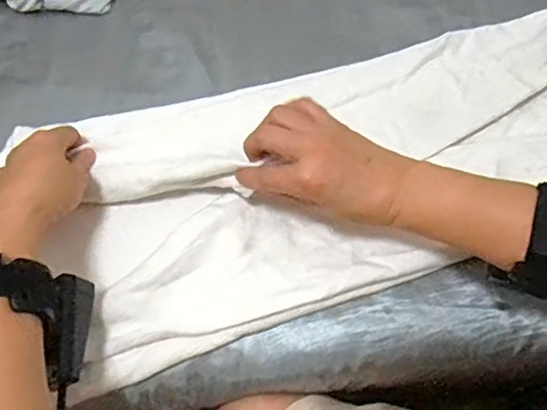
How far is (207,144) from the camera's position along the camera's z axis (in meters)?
0.488

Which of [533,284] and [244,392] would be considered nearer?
[533,284]

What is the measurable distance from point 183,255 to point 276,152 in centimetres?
11.9

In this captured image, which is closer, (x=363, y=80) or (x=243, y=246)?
(x=243, y=246)

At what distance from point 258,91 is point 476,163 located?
0.675 ft

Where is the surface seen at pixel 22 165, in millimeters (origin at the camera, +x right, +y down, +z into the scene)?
(-177, -29, 413)

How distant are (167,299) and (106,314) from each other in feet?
0.143

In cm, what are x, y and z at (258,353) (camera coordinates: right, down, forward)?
(-1.0, 11.4, 45.4)

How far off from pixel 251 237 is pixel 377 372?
14.6cm

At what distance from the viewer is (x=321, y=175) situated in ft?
1.264

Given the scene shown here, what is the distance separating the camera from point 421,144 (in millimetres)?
503

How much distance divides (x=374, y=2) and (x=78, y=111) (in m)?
0.331

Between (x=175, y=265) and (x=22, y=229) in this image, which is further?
(x=175, y=265)

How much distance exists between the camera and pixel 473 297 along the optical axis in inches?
17.93

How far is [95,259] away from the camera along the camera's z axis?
18.09 inches

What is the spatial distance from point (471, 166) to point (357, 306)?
0.157 metres

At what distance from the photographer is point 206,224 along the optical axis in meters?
0.468

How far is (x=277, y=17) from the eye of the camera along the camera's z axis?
1.964 feet

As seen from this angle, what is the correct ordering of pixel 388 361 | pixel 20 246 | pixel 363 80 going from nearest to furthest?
pixel 20 246
pixel 388 361
pixel 363 80

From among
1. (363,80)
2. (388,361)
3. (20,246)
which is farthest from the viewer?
(363,80)

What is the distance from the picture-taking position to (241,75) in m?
0.558

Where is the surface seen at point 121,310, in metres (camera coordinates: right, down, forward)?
(-0.112, 0.077, 0.440)

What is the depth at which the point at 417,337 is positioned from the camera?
449 millimetres
